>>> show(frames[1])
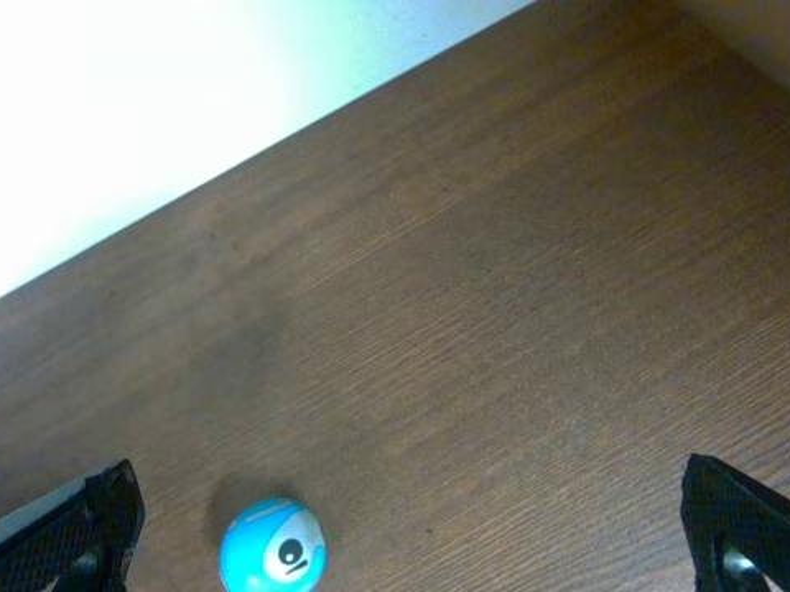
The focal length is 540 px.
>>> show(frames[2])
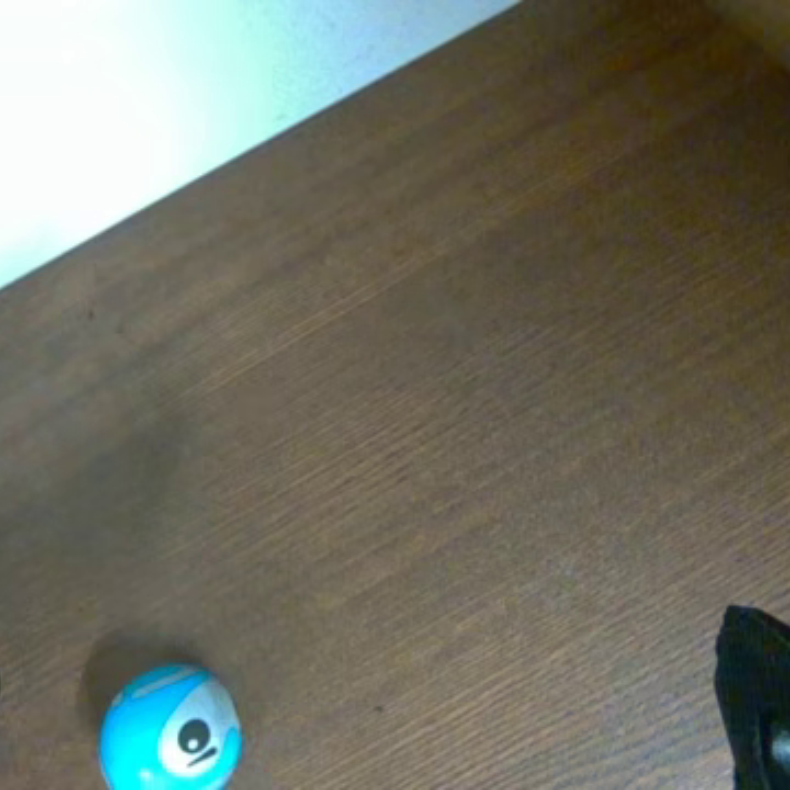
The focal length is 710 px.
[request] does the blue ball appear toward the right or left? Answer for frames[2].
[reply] left
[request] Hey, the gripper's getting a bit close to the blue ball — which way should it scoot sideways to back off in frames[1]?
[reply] right
